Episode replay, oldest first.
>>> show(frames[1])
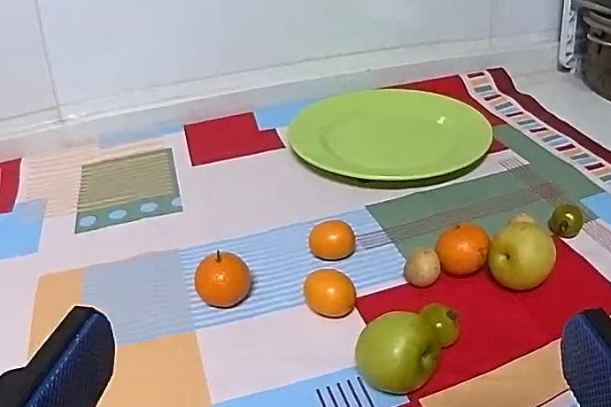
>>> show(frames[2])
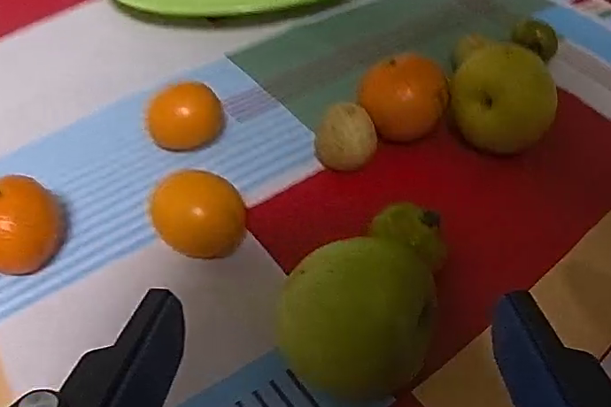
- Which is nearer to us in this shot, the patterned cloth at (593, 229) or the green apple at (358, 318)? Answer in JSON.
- {"estimate": "green apple"}
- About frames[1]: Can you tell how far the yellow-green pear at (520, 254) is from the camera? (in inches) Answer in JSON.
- {"estimate_in": 14.2}
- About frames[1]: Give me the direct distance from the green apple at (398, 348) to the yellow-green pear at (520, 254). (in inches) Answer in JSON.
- {"estimate_in": 4.9}
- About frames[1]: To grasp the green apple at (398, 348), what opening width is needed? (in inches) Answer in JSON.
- {"estimate_in": 1.9}
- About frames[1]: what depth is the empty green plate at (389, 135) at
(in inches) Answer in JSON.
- {"estimate_in": 23.9}
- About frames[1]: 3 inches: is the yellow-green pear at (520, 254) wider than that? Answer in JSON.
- {"estimate": false}
